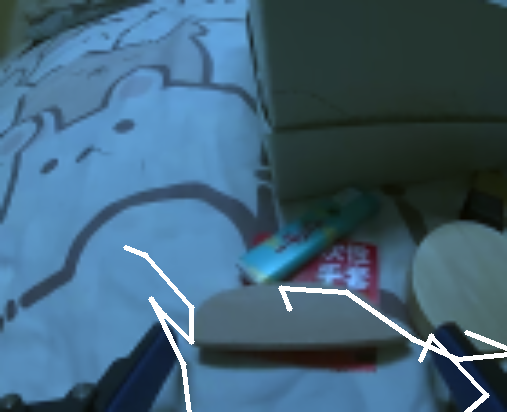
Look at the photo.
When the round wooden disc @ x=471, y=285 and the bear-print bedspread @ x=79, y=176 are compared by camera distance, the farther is the bear-print bedspread.
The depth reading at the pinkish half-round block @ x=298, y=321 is 10.2cm.
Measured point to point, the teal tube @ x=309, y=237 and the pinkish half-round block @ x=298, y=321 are 4.8cm apart.
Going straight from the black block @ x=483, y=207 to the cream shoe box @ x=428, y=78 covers 7.1cm.
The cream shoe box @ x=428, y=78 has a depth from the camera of 11.3cm.
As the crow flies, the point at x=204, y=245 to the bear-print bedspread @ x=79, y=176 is 13.3cm.
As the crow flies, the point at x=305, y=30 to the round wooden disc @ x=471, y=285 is 12.4cm.
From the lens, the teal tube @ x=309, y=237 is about 14.0cm away.
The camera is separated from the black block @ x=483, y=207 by 12.2cm.
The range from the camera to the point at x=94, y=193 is 19.7cm.
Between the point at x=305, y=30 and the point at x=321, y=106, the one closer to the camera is the point at x=305, y=30.
